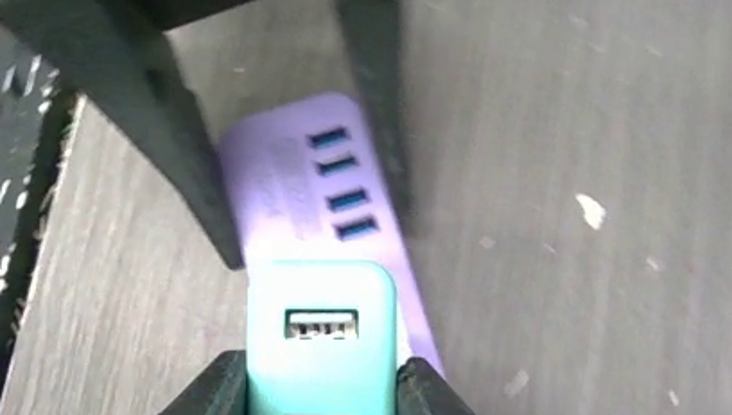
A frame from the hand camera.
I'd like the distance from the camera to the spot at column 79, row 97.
Approximately 0.293 m

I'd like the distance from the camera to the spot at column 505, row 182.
Approximately 0.273 m

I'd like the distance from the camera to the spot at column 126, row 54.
Approximately 0.187 m

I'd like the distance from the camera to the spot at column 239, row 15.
Approximately 0.296 m

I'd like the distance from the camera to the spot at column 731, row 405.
Approximately 0.249 m

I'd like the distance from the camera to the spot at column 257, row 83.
Approximately 0.289 m

